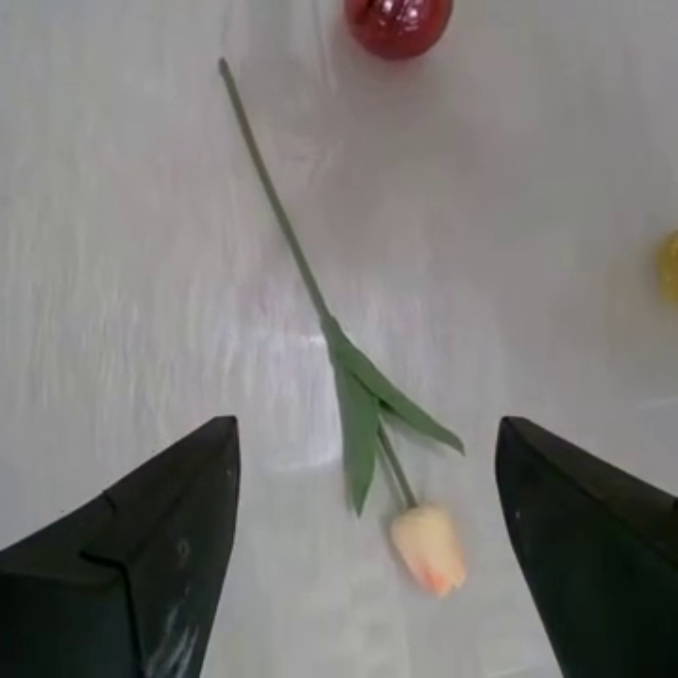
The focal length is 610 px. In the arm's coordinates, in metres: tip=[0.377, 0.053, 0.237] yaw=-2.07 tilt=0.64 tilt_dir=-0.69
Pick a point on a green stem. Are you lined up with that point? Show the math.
Green stem: at (387, 445)
Spot straight below the gripper: (271, 488)
Offset right in the image: about 0.067 m
Offset up in the image: about 0.025 m
Image right, in the arm's axes = (cos(yaw), sin(yaw)) = (cos(-2.07), sin(-2.07)) = (-0.479, -0.878)
Image up, in the arm's axes = (-sin(yaw), cos(yaw)) = (0.878, -0.479)
Move = offset right * image right + offset up * image up = 0.067 * (-0.479, -0.878) + 0.025 * (0.878, -0.479) = (-0.010, -0.071) m
Target = tip + move = (0.377, 0.053) + (-0.010, -0.071) = (0.367, -0.018) m
Length of the move = sqrt((-0.010)^2 + (-0.071)^2) = 0.072 m
Lined up (within 0.02 m)? 0.072 >= 0.02, so no
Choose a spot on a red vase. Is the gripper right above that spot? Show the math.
Red vase: at (387, 31)
Spot straight below the gripper: (271, 488)
Offset right in the image: about 0.062 m
Offset up in the image: about 0.277 m
Image right, in the arm's axes = (cos(yaw), sin(yaw)) = (cos(-2.07), sin(-2.07)) = (-0.479, -0.878)
Image up, in the arm's axes = (-sin(yaw), cos(yaw)) = (0.878, -0.479)
Move = offset right * image right + offset up * image up = 0.062 * (-0.479, -0.878) + 0.277 * (0.878, -0.479) = (0.214, -0.187) m
Target = tip + move = (0.377, 0.053) + (0.214, -0.187) = (0.591, -0.134) m
Length of the move = sqrt(0.214^2 + (-0.187)^2) = 0.284 m
Lined up (within 0.02 m)? 0.284 >= 0.02, so no
